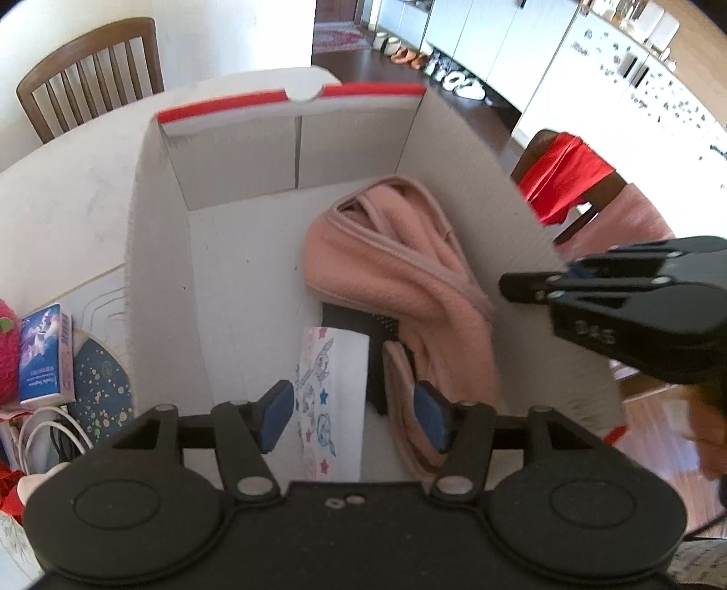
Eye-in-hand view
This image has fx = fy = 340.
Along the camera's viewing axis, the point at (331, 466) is 15.7 centimetres out.
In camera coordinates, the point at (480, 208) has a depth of 21.0 centimetres.
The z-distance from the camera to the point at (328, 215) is 22.7 centimetres.
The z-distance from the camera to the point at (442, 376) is 18.5 centimetres.
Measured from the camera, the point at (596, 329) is 10.1 centimetres away.
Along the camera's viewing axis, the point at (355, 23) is 212.5 centimetres out.
